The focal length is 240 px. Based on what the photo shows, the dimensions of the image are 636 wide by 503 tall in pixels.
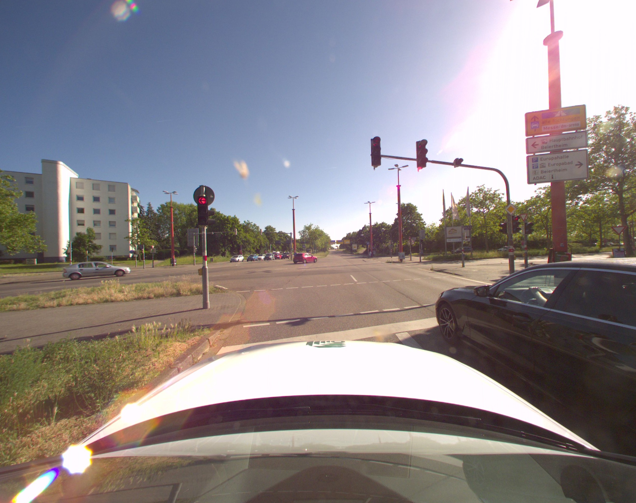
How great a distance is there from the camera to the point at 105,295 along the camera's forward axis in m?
8.71

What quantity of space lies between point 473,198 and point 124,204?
73512 millimetres

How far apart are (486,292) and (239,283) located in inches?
452

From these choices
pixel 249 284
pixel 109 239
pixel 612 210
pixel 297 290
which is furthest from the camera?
pixel 109 239

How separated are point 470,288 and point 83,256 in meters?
60.4

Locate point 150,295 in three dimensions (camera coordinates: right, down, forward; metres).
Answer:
(-6.53, 1.70, 9.00)

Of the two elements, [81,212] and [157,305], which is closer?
[157,305]

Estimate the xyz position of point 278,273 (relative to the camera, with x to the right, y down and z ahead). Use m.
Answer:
(-3.20, 1.70, 17.22)

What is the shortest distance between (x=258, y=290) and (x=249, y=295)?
3.51 ft

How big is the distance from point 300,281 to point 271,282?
155 cm

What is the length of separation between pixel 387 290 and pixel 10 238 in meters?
51.2

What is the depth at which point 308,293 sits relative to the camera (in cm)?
917

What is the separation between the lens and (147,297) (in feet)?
29.1

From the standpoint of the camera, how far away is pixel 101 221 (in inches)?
2148

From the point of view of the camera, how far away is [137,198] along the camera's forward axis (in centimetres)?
6188

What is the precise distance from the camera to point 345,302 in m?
7.25

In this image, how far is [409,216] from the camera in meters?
64.9

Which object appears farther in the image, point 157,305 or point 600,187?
point 600,187

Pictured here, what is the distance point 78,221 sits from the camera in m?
52.6

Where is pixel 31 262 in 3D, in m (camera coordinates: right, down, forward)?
(-52.30, 2.28, 42.77)

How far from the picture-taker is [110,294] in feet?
30.1

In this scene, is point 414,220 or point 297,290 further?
point 414,220

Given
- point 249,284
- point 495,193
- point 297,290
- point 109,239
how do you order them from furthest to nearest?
1. point 109,239
2. point 495,193
3. point 249,284
4. point 297,290
